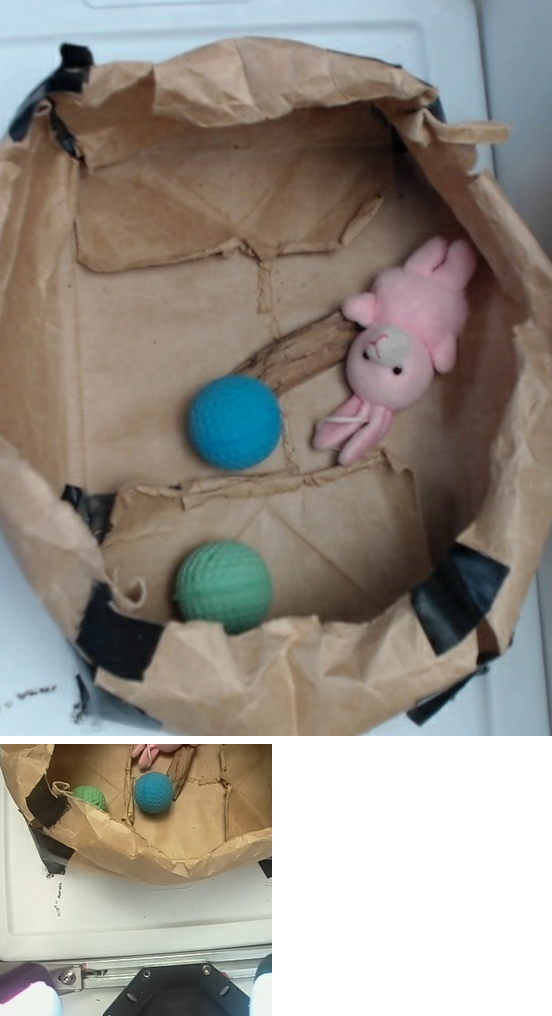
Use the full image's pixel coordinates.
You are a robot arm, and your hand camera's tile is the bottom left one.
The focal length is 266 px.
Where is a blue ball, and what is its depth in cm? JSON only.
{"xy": [154, 792], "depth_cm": 25.0}
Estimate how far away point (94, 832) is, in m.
0.171
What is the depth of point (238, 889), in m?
0.275
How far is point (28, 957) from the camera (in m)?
0.265
